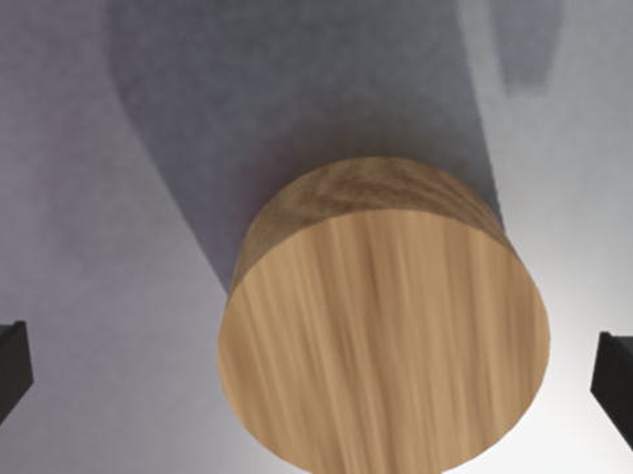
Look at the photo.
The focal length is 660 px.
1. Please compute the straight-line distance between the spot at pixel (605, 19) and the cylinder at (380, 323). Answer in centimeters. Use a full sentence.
The actual distance between the spot at pixel (605, 19) and the cylinder at (380, 323) is close to 6 centimeters.
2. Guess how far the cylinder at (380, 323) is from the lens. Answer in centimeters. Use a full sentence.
From the viewpoint of this photo, the cylinder at (380, 323) is 11 centimeters away.
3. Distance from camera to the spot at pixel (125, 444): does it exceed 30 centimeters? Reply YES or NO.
NO
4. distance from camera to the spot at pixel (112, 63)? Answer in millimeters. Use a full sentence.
The camera is separated from the spot at pixel (112, 63) by 112 millimeters.
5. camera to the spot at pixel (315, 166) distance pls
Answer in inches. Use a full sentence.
From the viewpoint of this photo, the spot at pixel (315, 166) is 5 inches away.
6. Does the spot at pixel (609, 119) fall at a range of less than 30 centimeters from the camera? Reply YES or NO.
YES
